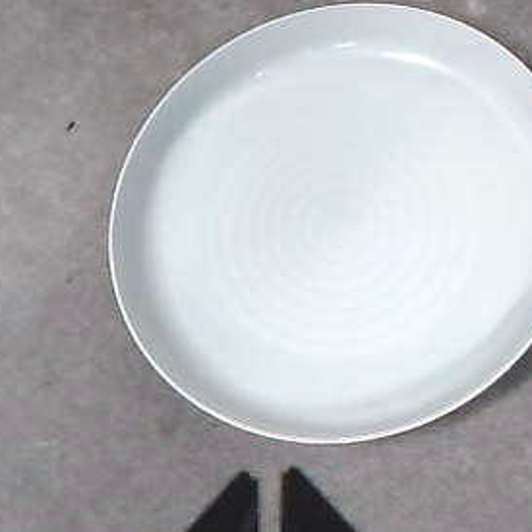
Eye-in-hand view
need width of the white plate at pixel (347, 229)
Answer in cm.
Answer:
18.5
